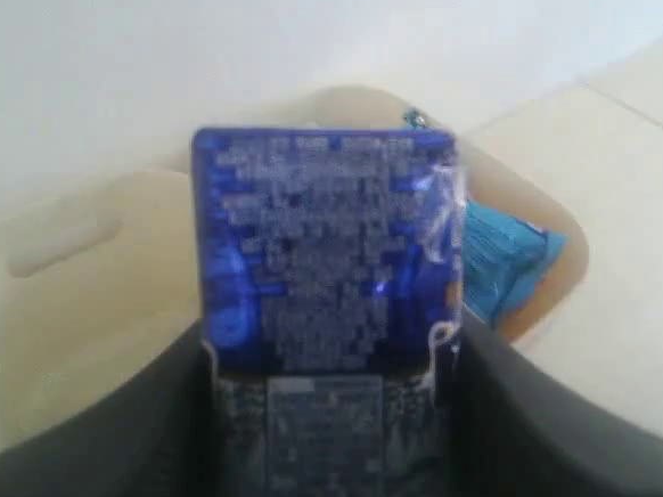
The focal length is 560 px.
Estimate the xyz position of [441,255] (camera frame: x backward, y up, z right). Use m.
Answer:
(-0.086, -0.001, 0.017)

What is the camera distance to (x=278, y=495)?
0.289 ft

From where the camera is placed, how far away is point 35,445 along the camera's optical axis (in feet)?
0.22

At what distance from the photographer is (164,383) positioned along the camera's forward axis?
3.28 inches

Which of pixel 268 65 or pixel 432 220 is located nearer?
pixel 432 220

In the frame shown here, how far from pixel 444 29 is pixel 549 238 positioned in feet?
0.77

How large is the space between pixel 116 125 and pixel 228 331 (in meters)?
0.34

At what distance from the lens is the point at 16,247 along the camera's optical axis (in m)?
0.37

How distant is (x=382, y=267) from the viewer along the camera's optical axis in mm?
85

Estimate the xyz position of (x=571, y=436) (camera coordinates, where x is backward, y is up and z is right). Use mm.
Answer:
(-71, -23, 30)

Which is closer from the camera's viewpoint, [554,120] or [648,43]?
[554,120]

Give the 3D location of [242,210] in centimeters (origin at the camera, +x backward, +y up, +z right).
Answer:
(-8.3, 0.6, -1.3)

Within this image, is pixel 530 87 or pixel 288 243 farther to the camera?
pixel 530 87

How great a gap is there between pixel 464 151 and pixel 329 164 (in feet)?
1.16

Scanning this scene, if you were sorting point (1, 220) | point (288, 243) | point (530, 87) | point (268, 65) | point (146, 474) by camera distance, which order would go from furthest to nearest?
1. point (530, 87)
2. point (268, 65)
3. point (1, 220)
4. point (288, 243)
5. point (146, 474)

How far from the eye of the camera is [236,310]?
0.278 ft

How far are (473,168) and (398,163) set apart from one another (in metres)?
0.34

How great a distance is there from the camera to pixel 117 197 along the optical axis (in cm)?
38.7

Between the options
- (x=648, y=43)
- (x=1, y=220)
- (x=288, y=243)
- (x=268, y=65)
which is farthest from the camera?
(x=648, y=43)

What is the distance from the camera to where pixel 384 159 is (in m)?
0.08

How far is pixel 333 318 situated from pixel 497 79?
23.11 inches

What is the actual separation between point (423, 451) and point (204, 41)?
343 mm

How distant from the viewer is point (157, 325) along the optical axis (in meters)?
0.46
